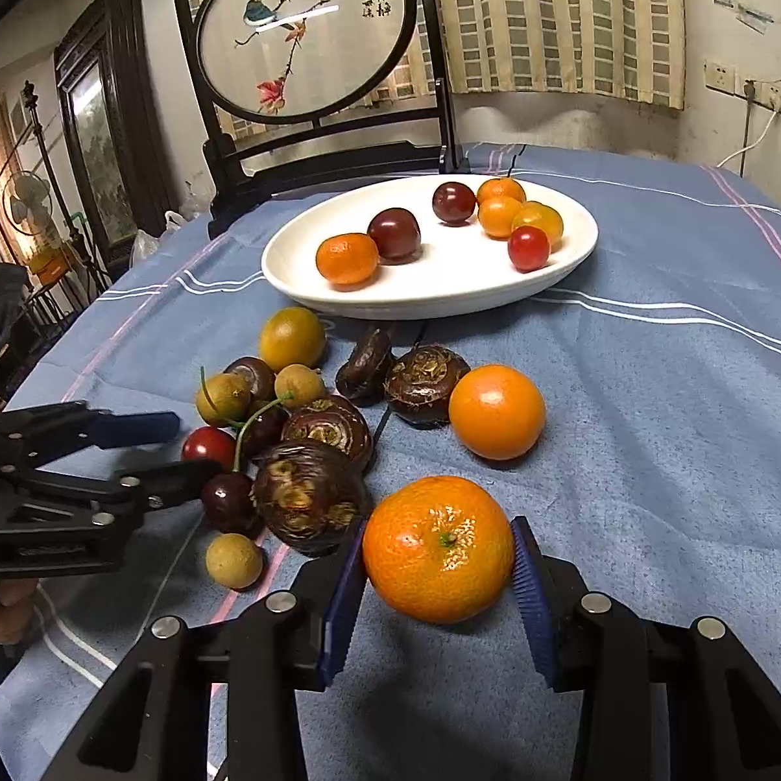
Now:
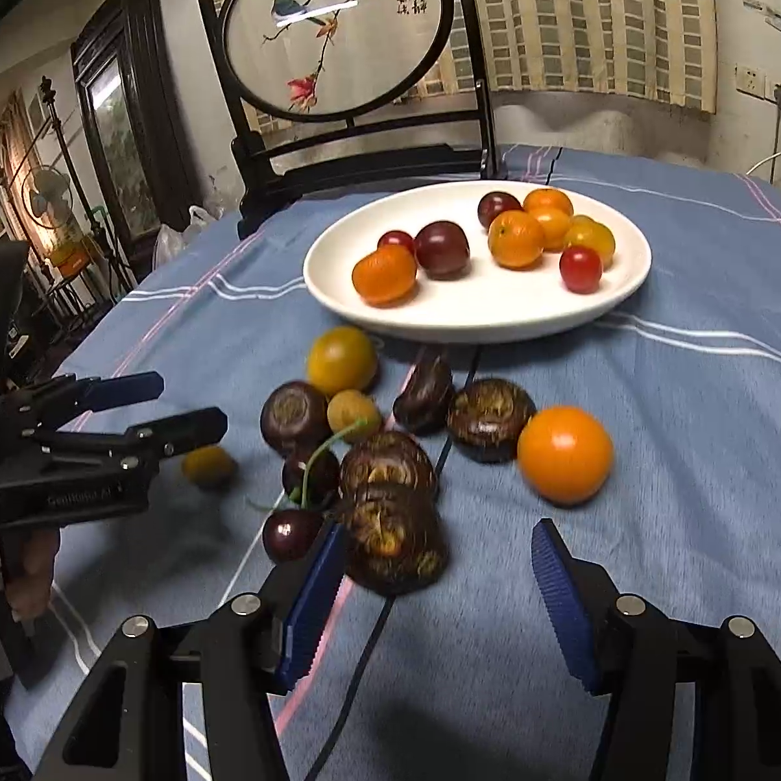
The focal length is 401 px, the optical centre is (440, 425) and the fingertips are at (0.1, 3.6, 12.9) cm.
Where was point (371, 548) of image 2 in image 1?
[285, 503]
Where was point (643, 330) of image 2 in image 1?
[590, 304]
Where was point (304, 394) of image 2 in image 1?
[254, 368]
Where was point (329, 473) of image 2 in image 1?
[267, 439]
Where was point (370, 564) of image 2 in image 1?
[287, 520]
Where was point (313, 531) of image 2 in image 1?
[244, 494]
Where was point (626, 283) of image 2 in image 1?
[571, 259]
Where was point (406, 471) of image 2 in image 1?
[341, 433]
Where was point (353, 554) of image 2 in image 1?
[271, 511]
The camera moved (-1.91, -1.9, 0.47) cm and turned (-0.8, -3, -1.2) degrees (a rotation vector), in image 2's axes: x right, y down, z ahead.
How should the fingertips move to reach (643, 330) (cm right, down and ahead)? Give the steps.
Same point in image 1: (590, 304)
Lens distortion: significant, but it mostly cancels in the depth
Corrected for the turn = (590, 304) rotated by (0.8, 3, 1.2) degrees = (618, 299)
Parallax in y = 299 − 330 = -31 px
Pixels from centre = 299 − 425 = -126 px
Depth = (focal length × move down − pixels from centre × move ahead) ÷ parallax = (401 × (-1.9) − (-126) × 0.47) ÷ (-31) = (-761.9 − (-59.22)) ÷ (-31) = -702.68 ÷ (-31) = 22.7 cm
Right of the camera ≈ 13.0 cm
Down from the camera ≈ -6.1 cm
Offset = (right, down, depth) − fingertips = (13.0, -6.1, 22.7) − (0.1, 3.6, 12.9) = (12.9, -9.7, 9.8) cm
Between the fingers? no
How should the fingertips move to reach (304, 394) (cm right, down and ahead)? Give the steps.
Same point in image 1: (254, 368)
Lens distortion: too large to triangulate
Depth ≈ 19.4 cm
Right of the camera ≈ -6.8 cm
Down from the camera ≈ -1.6 cm
Offset = (right, down, depth) − fingertips = (-6.8, -1.6, 19.4) − (0.1, 3.6, 12.9) = (-6.9, -5.2, 6.5) cm
Between the fingers? no
